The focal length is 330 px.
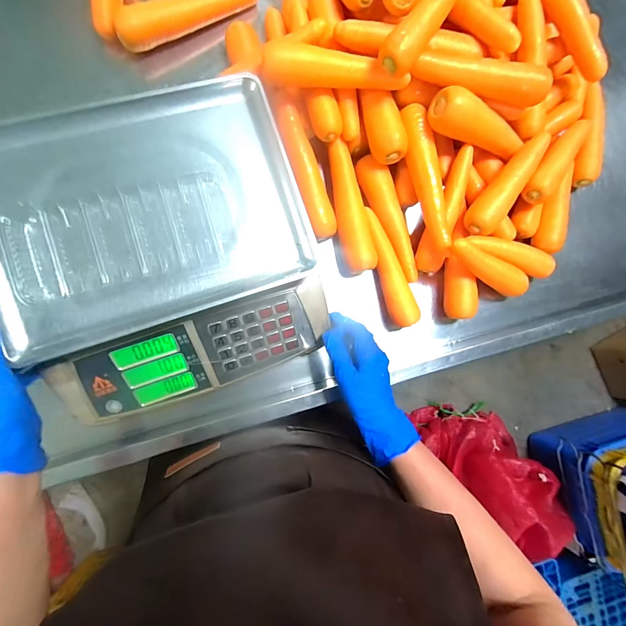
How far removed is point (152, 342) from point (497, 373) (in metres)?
1.422

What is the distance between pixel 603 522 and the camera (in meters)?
1.151

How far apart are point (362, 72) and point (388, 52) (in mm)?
40

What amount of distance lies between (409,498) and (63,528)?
1.356 meters

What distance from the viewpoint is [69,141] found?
348 millimetres

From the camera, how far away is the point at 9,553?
0.274 m

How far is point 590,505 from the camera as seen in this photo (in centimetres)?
118.5

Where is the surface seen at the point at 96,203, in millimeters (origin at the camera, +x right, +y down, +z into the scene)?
(-231, -117, 353)

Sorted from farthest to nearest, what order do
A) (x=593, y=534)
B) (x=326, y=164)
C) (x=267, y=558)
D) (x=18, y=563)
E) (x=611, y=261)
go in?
1. (x=593, y=534)
2. (x=611, y=261)
3. (x=326, y=164)
4. (x=18, y=563)
5. (x=267, y=558)

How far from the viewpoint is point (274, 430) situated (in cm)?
41.1

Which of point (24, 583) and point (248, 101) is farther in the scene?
point (248, 101)

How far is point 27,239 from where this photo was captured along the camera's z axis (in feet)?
1.119

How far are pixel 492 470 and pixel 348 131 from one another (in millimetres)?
1186

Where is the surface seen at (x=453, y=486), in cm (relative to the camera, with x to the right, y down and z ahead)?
(15.1, 18.6, 35.4)

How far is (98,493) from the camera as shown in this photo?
1.195m

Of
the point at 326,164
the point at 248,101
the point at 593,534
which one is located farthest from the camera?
the point at 593,534

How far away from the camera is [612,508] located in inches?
43.16

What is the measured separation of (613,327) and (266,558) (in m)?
2.062

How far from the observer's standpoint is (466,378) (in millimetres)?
1404

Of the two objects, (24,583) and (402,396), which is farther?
(402,396)

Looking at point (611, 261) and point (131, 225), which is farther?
point (611, 261)

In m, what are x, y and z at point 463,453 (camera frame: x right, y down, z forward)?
(0.549, 0.513, 1.208)

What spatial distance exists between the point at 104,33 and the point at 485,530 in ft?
2.542
